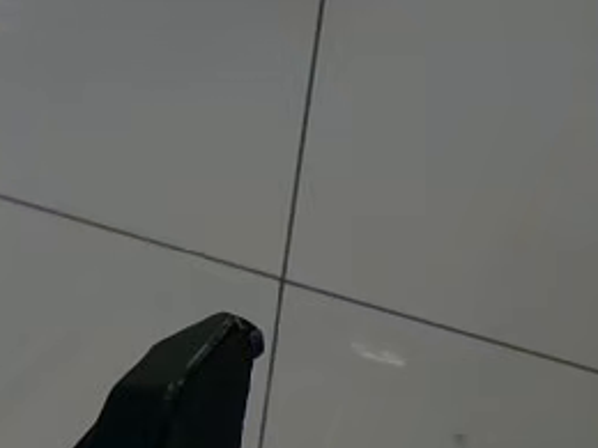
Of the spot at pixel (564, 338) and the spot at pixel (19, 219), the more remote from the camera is the spot at pixel (19, 219).
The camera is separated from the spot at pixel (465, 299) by 0.75 metres.
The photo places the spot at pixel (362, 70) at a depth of 0.70 metres.
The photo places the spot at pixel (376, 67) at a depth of 0.69 metres.
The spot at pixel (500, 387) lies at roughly 0.77 metres from the camera.
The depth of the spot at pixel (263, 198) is 0.78 metres.
